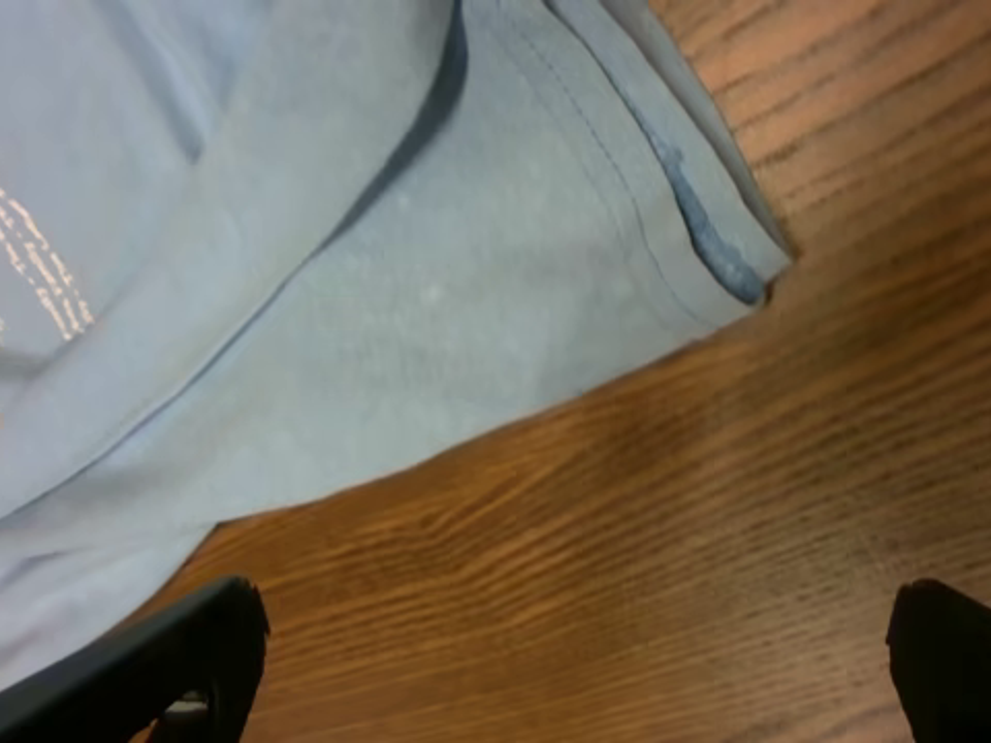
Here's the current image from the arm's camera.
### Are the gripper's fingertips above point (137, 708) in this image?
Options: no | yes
yes

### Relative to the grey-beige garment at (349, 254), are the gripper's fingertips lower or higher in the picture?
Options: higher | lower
lower

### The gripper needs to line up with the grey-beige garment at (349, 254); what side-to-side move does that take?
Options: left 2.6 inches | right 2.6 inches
left 2.6 inches

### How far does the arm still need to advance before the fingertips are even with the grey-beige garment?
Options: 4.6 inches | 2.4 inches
4.6 inches

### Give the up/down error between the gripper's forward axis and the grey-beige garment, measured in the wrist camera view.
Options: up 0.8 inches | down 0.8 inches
up 0.8 inches

